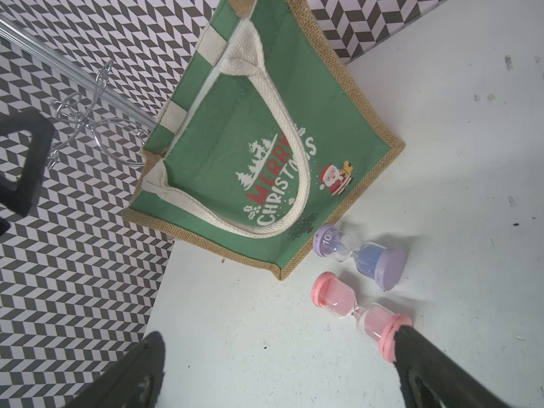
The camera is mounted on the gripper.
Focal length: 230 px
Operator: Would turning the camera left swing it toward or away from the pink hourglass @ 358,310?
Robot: Away from.
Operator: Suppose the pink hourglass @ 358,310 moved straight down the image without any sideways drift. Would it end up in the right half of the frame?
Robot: Yes.
